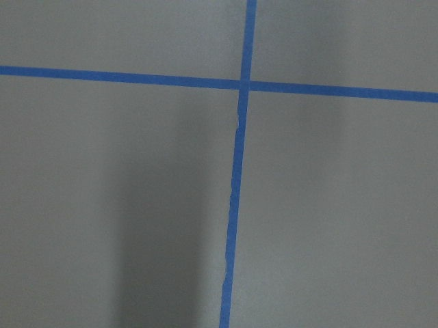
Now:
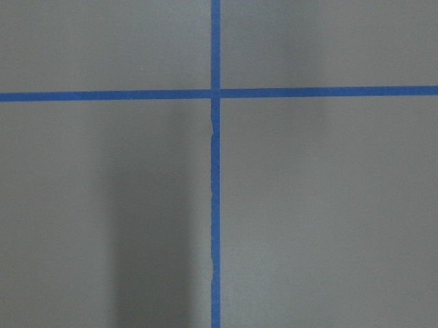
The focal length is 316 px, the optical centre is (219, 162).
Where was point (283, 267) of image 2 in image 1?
[300, 274]
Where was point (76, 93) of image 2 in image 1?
[98, 73]
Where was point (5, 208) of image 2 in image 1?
[14, 186]
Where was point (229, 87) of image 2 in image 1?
[259, 79]
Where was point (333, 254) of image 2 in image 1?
[355, 265]
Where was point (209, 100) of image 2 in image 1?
[237, 91]
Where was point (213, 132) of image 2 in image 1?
[239, 126]
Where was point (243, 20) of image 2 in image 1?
[280, 11]
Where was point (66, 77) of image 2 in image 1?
[89, 55]
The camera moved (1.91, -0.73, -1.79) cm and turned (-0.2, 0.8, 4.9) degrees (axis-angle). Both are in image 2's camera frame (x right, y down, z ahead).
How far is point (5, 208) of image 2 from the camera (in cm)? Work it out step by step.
Match in image 1: (14, 186)
Lens distortion: small
Corrected for the turn = (14, 186) rotated by (0.2, -0.8, -4.9) degrees = (11, 203)
Parallax in x = 11 − 5 = 6 px, too small to triangulate
Depth ≈ 35.8 cm
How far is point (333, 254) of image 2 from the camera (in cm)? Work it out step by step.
Match in image 1: (355, 265)
Lens distortion: small
Corrected for the turn = (355, 265) rotated by (0.2, -0.8, -4.9) degrees = (358, 251)
Parallax in x = 358 − 333 = 25 px
Pixels from centre = 358 − 219 = 139 px
Depth = (focal length × move right − pixels from centre × move ahead) ÷ parallax = (316 × 1.91 − 139 × (-1.79)) ÷ 25 = (603.56 − (-248.81)) ÷ 25 = 852.37 ÷ 25 = 34.1 cm
